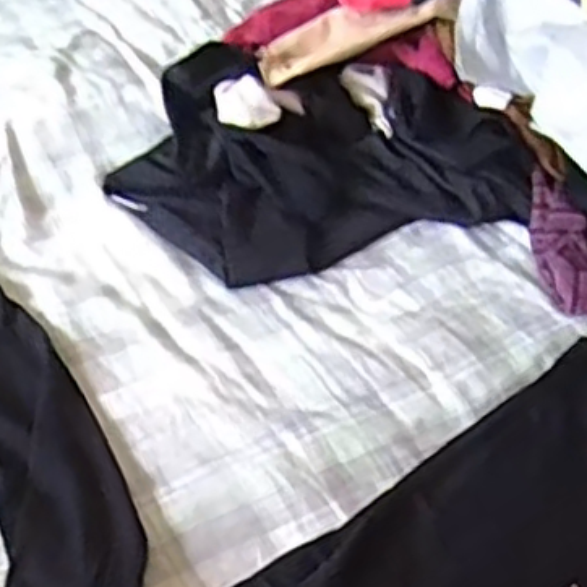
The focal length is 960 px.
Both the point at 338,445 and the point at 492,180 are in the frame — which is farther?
the point at 492,180

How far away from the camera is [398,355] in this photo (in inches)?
27.23

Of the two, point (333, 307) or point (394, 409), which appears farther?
point (333, 307)

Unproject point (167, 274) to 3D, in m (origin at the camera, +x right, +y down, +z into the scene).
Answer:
(-0.095, -0.014, 0.763)

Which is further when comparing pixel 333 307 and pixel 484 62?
pixel 484 62

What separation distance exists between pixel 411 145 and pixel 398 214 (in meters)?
0.067

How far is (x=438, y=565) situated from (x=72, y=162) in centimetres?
50.4

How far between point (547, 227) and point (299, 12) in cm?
33.5

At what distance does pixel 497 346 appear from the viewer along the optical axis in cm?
69.7

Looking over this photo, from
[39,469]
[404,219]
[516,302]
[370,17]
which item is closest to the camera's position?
[39,469]

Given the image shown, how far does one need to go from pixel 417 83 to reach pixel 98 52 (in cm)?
35.7

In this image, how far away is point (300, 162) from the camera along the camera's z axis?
82.2 cm

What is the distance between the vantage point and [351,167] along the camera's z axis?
2.785ft

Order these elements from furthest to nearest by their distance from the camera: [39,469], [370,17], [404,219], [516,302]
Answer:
1. [370,17]
2. [404,219]
3. [516,302]
4. [39,469]

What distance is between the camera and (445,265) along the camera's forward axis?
30.36 inches

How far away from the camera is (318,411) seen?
0.653m

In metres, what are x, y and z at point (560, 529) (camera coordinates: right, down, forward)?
(0.163, 0.144, 0.572)

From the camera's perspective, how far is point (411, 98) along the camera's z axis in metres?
0.852

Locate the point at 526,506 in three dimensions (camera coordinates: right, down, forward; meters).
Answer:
(0.144, 0.132, 0.581)

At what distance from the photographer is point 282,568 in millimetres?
568

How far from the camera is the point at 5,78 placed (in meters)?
0.997

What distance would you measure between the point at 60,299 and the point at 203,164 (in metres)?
0.174

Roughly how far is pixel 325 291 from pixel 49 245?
0.739 feet
